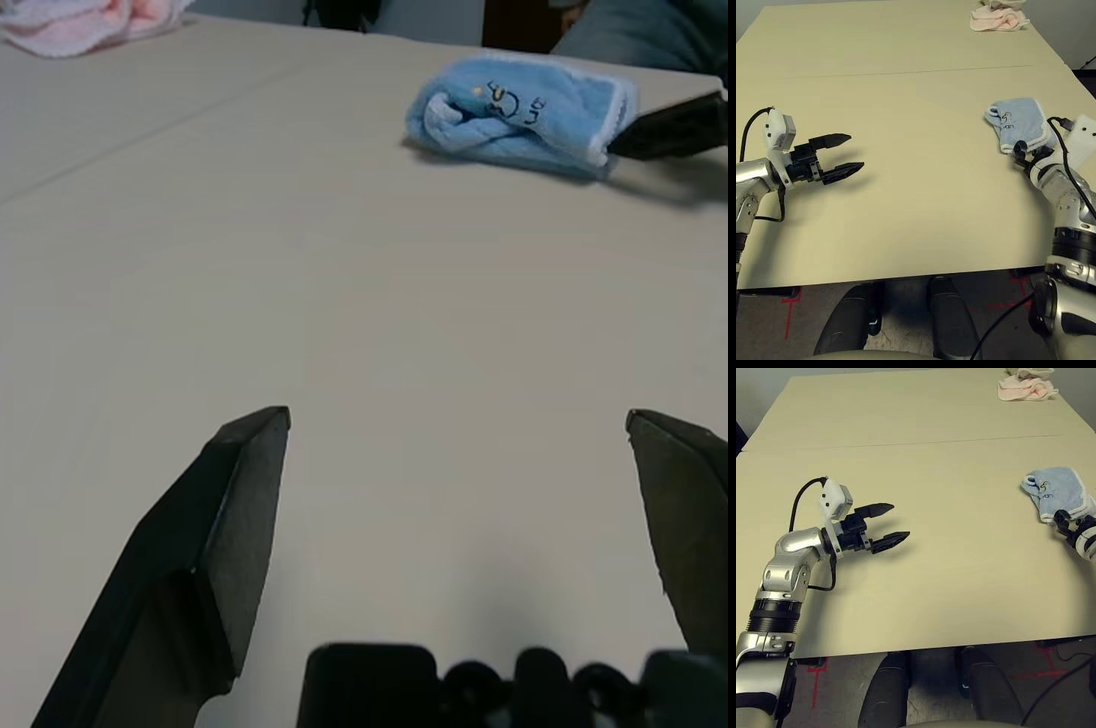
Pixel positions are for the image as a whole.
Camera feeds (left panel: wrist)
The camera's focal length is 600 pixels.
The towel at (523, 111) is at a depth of 16.3in.
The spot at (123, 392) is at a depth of 10.4in.
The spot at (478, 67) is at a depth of 17.1in.
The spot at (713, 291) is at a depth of 12.3in.
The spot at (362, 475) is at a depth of 8.9in.
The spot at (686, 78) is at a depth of 23.7in.
